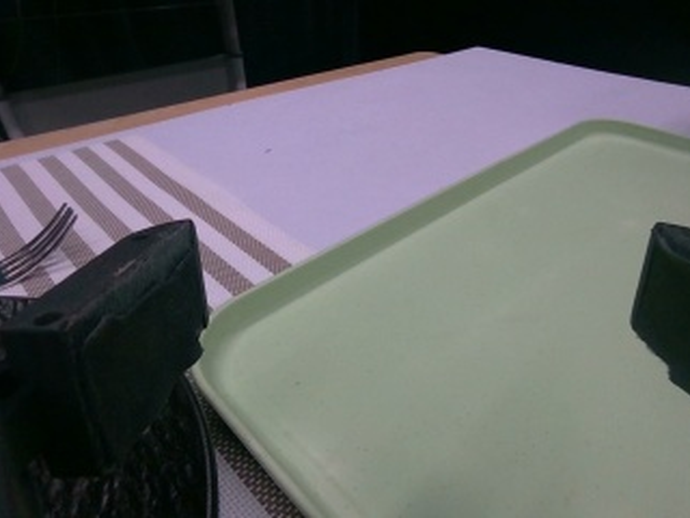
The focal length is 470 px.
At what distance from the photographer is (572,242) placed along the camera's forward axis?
24.3 cm

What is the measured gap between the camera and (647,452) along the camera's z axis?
142 mm

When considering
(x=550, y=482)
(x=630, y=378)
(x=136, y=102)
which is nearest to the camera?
(x=550, y=482)

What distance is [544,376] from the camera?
170mm

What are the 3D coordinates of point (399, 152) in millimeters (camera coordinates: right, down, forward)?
(43, -81, 356)

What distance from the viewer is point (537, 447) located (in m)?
0.146

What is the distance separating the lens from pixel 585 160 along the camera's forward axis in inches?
13.04

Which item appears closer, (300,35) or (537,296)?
(537,296)

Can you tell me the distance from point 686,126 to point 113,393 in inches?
19.35

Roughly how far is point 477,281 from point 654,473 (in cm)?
10.4

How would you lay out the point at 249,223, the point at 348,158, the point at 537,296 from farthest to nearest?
the point at 348,158
the point at 249,223
the point at 537,296

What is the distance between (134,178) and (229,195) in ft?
0.237

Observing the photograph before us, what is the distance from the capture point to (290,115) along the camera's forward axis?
427 millimetres

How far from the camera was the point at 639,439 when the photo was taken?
146mm

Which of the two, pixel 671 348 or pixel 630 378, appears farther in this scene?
pixel 630 378

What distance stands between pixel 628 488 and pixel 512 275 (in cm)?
10.7

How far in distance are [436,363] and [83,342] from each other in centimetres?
13.7

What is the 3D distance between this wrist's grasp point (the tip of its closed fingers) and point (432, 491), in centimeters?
7.2

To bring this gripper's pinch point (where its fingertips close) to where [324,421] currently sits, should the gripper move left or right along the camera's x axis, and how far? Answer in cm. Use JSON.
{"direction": "left", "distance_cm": 2.6}

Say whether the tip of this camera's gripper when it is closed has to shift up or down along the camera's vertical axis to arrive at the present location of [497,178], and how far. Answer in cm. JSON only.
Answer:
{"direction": "up", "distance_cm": 5.5}

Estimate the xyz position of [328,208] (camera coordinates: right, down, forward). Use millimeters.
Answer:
(-9, -31, 286)

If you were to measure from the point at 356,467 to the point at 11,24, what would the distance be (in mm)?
1629

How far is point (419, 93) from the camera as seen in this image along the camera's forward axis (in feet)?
1.576

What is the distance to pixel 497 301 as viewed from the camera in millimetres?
206

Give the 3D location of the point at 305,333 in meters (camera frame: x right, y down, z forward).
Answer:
(-0.016, 0.030, 0.193)

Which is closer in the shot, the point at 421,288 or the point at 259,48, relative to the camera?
the point at 421,288

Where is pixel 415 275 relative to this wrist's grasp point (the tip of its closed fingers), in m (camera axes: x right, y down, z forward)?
(0.014, 0.006, 0.113)
